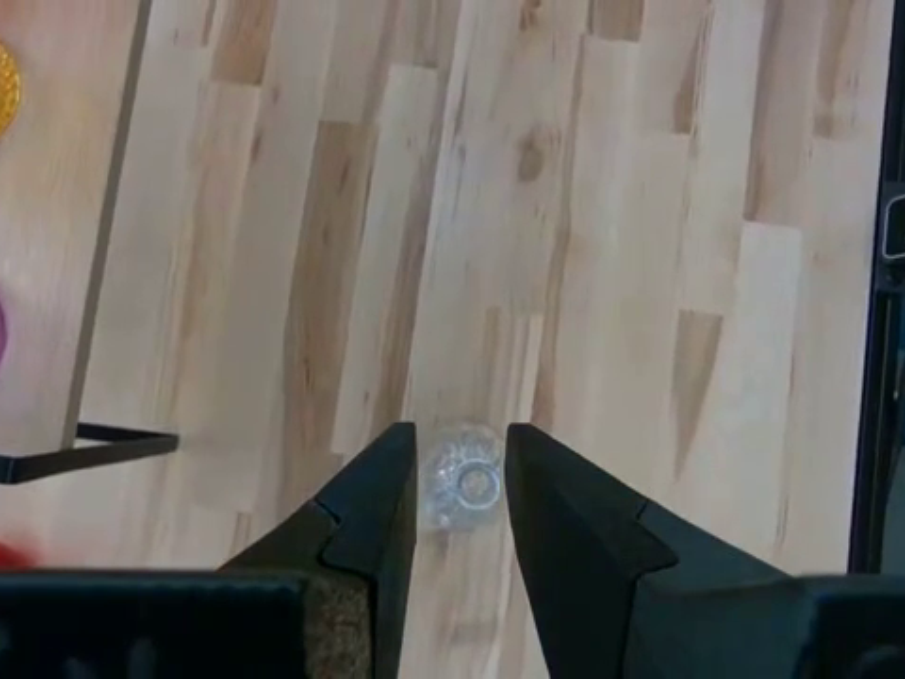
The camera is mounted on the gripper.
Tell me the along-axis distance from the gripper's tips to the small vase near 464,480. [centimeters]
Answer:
21
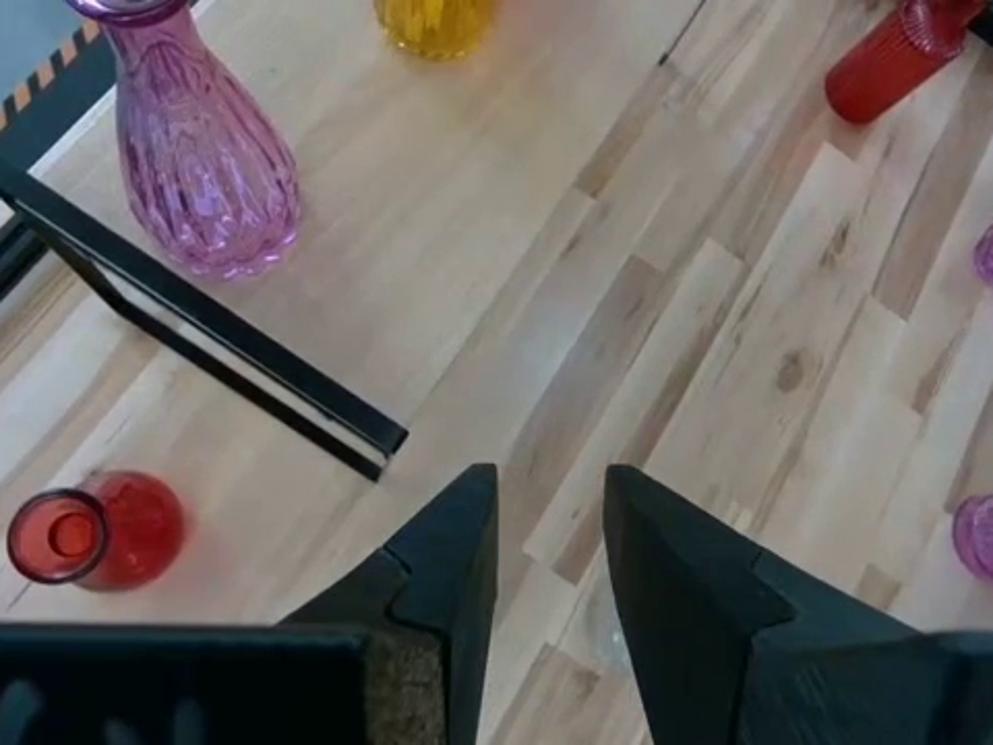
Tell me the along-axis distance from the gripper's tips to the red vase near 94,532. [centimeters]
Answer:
17
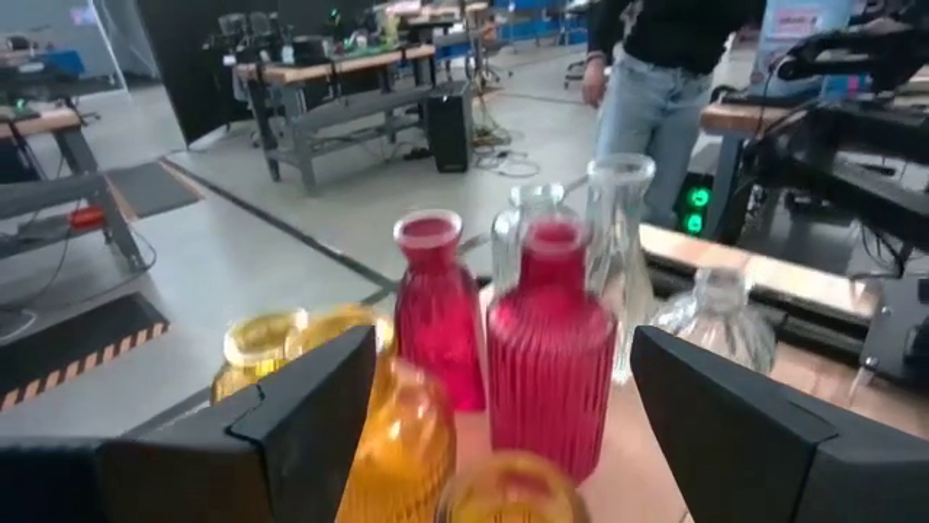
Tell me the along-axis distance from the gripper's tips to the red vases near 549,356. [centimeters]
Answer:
7
